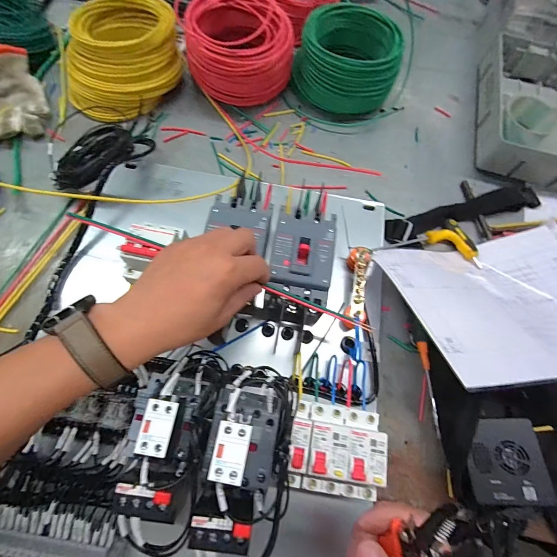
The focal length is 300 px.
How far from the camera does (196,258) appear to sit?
25.8 cm

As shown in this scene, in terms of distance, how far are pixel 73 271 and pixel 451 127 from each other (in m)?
0.67

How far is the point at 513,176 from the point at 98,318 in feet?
2.09

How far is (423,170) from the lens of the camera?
0.52m

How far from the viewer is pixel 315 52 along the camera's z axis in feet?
1.67

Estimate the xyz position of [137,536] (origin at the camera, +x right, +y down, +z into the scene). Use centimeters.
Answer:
(-10.7, 19.7, 22.9)

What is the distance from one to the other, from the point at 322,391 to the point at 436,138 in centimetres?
48.7

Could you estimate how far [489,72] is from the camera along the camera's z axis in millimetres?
581

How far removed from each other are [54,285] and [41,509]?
0.779 feet

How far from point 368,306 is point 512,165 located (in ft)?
1.18

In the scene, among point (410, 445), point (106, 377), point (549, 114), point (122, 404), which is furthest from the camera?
point (549, 114)

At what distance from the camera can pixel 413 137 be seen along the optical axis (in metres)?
0.54

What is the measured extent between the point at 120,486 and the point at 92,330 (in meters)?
0.12

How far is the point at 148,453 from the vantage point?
0.23 m

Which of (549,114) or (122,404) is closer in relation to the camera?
(122,404)

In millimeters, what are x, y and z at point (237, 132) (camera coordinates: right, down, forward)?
(-72, -256, 527)

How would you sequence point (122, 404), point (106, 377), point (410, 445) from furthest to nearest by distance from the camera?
point (410, 445) → point (122, 404) → point (106, 377)

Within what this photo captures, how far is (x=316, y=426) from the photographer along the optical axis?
0.29 m

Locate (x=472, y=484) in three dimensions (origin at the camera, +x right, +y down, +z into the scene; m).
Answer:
(0.195, 0.208, 0.302)

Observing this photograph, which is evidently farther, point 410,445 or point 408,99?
point 408,99

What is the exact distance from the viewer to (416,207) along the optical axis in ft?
1.59

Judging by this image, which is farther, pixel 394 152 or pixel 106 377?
pixel 394 152

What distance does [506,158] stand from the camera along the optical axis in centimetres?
49.1
